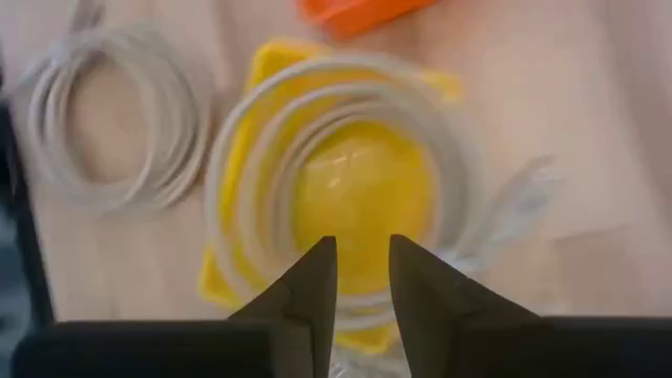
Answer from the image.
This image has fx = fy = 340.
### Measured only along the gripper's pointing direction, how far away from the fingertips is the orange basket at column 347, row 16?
approximately 5.9 inches

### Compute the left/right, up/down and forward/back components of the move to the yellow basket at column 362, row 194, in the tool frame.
0.3 inches to the right, then 1.0 inches down, then 4.6 inches forward

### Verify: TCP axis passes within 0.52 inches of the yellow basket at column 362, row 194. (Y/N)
N

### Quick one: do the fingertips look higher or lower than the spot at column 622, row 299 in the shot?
higher

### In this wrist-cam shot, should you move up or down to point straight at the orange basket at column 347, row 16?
up

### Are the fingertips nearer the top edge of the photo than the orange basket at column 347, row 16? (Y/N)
N

